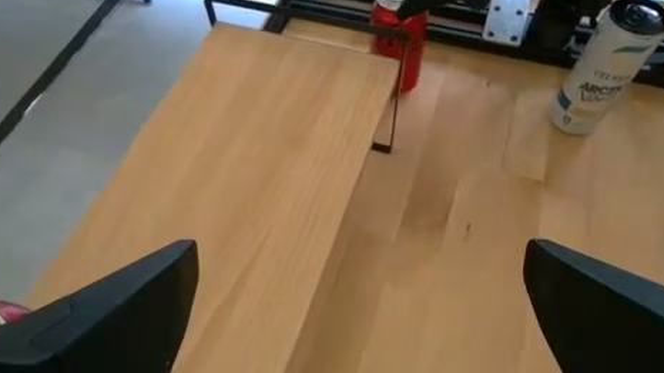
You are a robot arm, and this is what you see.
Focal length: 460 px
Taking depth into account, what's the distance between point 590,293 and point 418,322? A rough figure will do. About 0.39 m
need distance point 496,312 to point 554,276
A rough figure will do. About 0.40 m
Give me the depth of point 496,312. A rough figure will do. About 0.46 m
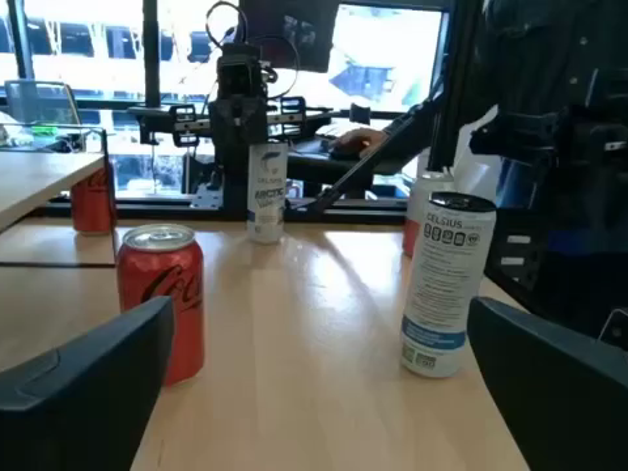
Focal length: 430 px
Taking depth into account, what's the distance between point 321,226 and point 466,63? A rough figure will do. About 0.36 m
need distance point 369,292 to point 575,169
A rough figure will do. About 0.51 m
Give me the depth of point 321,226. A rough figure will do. About 0.75 m
